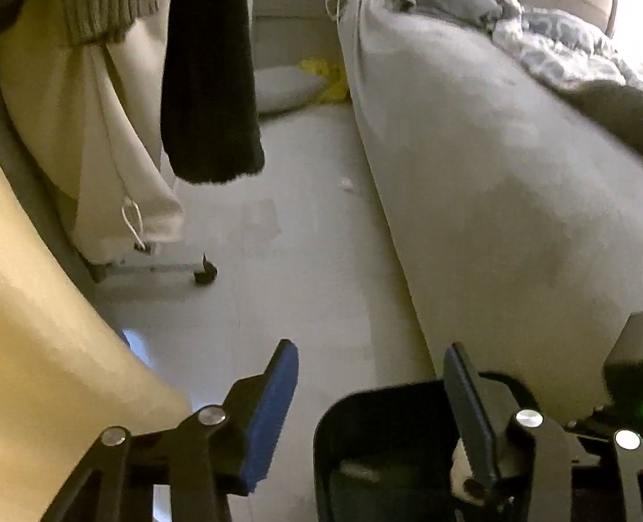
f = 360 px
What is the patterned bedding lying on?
The bed

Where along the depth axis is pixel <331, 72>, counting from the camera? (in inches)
52.3

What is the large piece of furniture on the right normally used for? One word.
Sleeping

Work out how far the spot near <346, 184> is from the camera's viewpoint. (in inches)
36.8

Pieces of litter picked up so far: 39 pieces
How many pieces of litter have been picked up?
39 pieces of litter have been picked up so far.

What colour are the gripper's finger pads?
Dark blue

